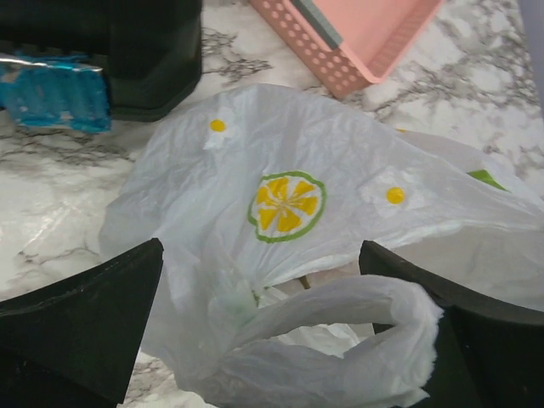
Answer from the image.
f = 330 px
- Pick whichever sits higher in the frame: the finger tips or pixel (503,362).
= the finger tips
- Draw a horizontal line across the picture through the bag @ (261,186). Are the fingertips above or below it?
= below
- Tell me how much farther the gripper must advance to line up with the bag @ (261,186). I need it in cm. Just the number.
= 8.5
